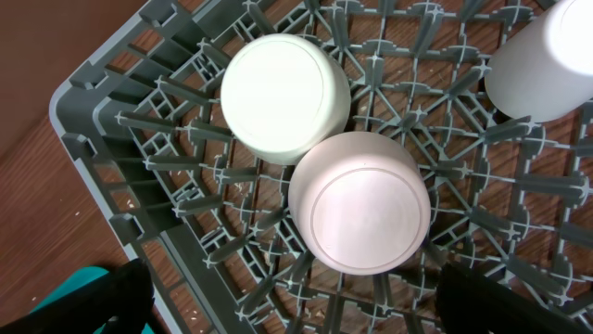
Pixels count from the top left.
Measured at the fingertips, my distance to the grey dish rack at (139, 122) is 10.4 inches.
